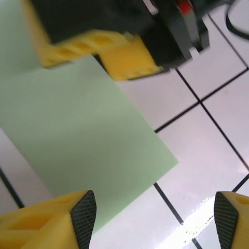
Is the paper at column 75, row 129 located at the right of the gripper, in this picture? no
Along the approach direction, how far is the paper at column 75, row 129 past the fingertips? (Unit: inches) 3.9 inches
